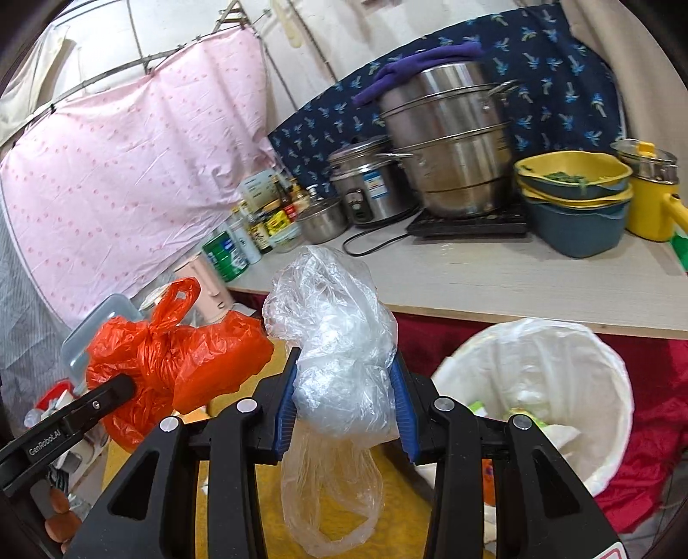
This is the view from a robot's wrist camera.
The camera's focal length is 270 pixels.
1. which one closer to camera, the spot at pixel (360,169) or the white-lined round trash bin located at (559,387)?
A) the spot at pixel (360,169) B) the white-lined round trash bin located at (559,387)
B
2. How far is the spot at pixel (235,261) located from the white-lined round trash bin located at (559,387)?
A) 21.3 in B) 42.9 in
B
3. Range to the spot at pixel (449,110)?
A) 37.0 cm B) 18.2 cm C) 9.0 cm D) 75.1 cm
A
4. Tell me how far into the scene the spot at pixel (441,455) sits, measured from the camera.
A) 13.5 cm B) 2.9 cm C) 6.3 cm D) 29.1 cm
C
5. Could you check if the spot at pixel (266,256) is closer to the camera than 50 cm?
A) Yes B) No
B
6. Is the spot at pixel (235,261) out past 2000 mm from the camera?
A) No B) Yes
A
